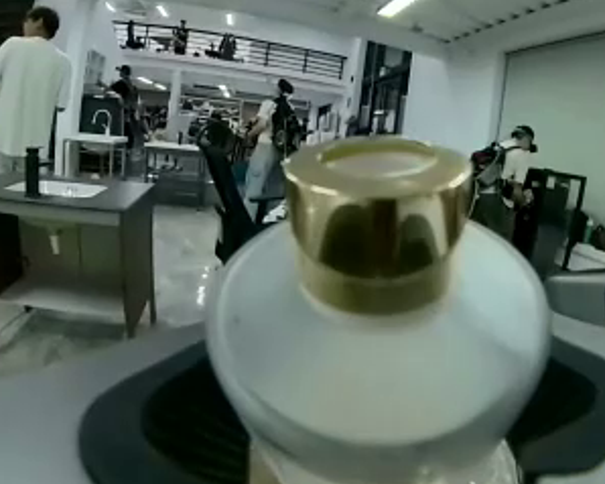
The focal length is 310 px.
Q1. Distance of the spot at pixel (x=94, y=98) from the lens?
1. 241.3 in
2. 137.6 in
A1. 2

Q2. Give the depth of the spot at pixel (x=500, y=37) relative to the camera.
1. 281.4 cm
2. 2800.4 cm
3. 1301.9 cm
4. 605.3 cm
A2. 1

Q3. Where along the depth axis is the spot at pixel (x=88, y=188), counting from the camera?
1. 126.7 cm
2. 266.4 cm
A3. 1

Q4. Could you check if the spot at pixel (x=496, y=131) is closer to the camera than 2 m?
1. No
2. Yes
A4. 1

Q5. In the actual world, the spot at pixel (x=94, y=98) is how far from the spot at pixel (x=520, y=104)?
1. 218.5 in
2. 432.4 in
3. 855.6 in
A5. 1

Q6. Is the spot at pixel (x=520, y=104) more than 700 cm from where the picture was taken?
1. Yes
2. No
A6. 2

